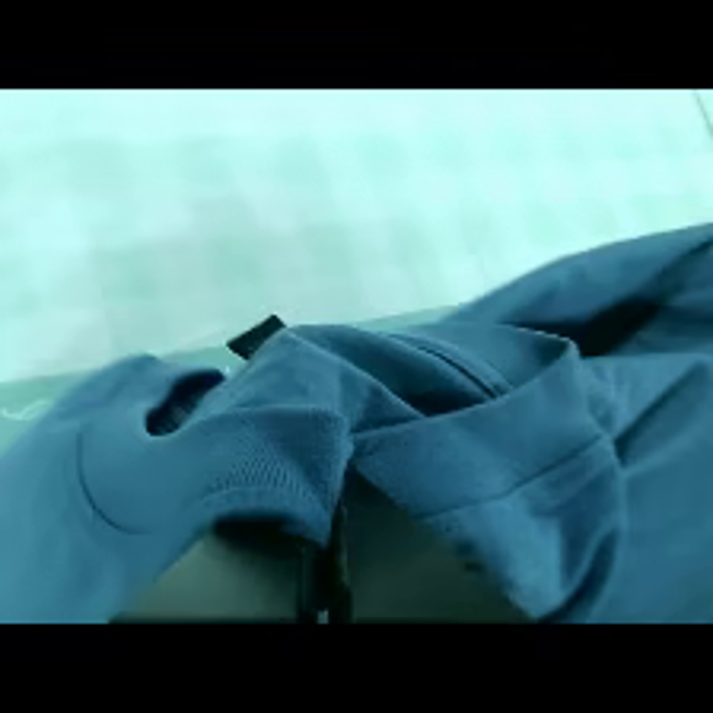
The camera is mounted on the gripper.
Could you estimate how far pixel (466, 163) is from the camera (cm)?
65.8 cm.

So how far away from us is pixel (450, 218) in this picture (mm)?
633 mm.

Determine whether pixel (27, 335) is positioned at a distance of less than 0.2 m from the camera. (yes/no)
No.

